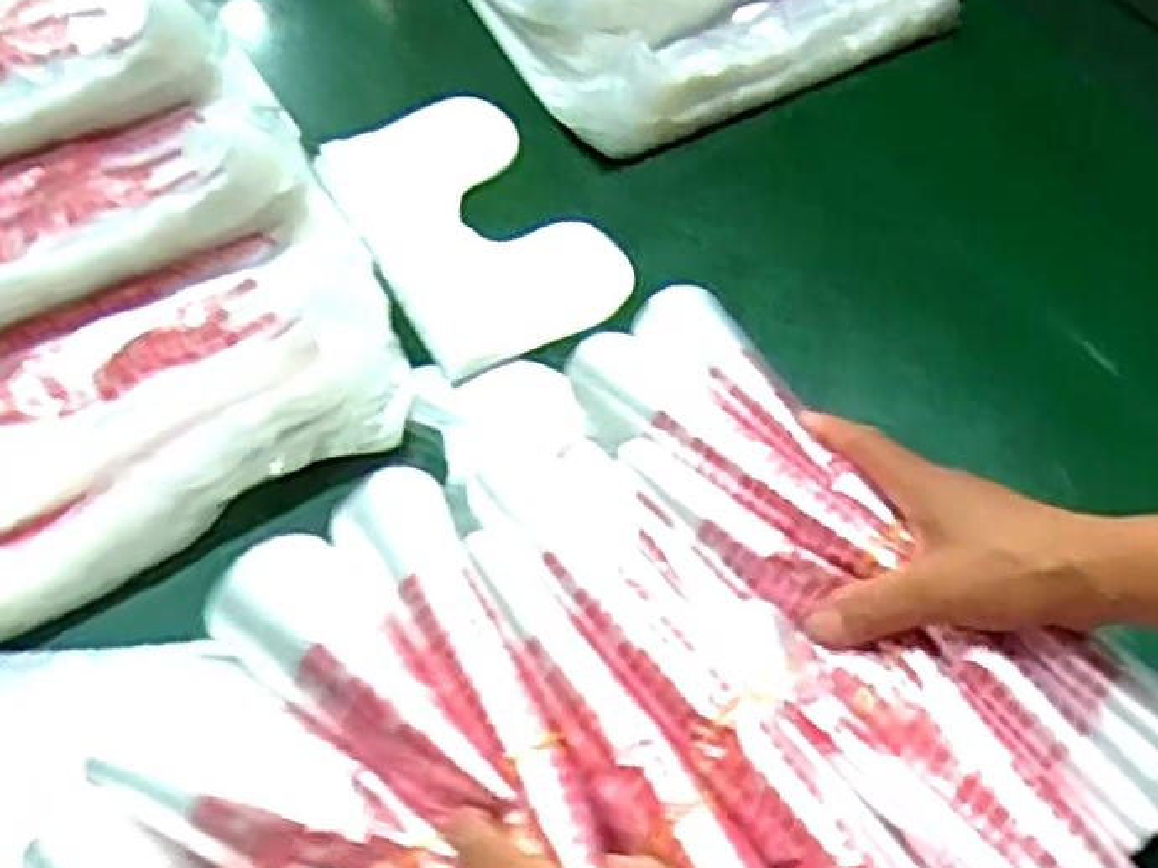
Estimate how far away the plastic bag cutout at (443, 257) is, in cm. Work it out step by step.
Edge pixels: (412, 111), (555, 344)
Real size ≈ 15.7 cm
Apparent size = √((555 - 412)² + (344 - 111)²) = 273 px
Focal length ≈ 1170 px
Depth = focal length × real size / apparent size = 1170 × 15.7 / 273 = 67.3 cm
